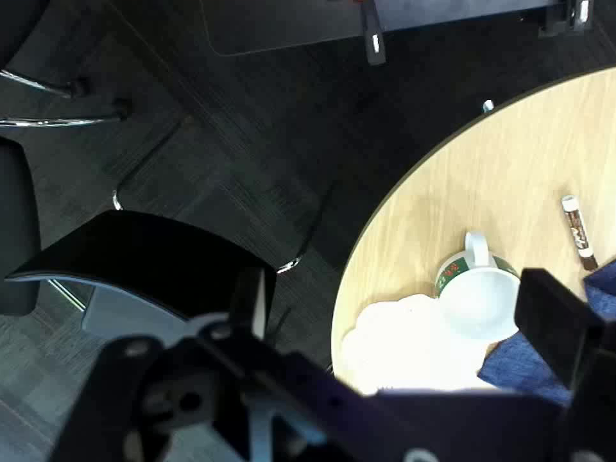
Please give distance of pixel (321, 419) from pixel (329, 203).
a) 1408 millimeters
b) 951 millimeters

a) 1408 millimeters

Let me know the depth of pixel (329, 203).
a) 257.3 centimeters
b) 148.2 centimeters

b) 148.2 centimeters

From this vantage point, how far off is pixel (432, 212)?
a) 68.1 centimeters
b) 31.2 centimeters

a) 68.1 centimeters

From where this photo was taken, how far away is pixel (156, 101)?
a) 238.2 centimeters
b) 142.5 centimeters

b) 142.5 centimeters

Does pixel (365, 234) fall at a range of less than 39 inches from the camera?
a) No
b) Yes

b) Yes

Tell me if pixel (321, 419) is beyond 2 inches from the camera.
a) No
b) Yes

b) Yes

